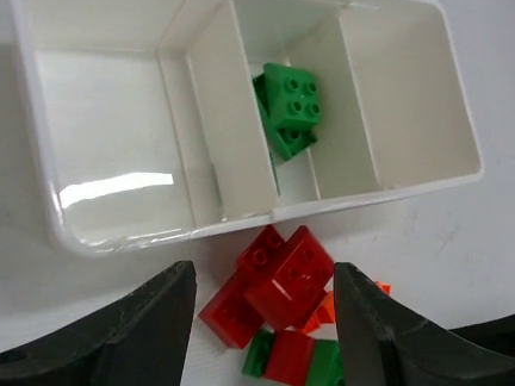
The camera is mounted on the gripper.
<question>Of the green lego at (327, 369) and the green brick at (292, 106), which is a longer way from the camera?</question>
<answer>Probably the green brick.</answer>
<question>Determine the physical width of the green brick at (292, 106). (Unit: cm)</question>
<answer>3.8cm, roughly.</answer>
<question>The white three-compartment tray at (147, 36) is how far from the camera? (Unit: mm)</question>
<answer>Roughly 287mm from the viewpoint.</answer>
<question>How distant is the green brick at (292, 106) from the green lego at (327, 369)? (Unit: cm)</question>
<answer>The distance is about 17.2cm.</answer>
